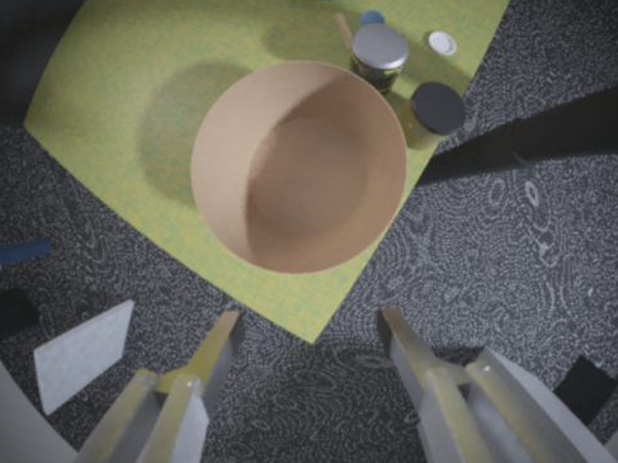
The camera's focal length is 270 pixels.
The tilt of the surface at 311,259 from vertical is 11°.
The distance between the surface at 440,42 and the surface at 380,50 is 19.9 centimetres.
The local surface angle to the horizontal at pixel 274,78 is 81°.
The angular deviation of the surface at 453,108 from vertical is 90°.
